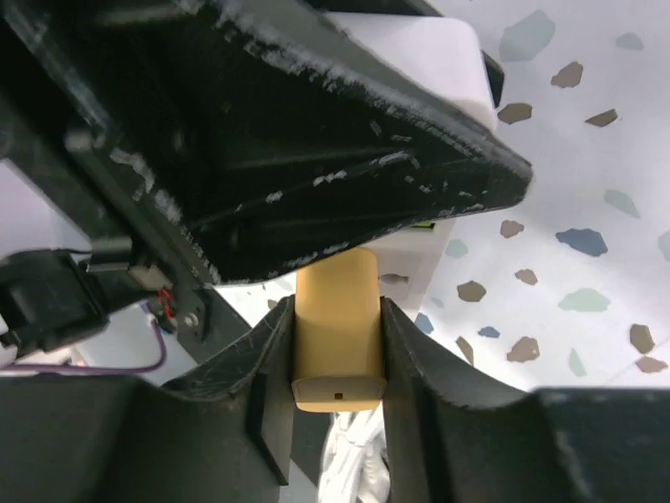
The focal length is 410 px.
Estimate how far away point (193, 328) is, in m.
0.43
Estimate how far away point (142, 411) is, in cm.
4.1
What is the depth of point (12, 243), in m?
0.62
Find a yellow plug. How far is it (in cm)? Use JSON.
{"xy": [338, 364], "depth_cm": 11.7}
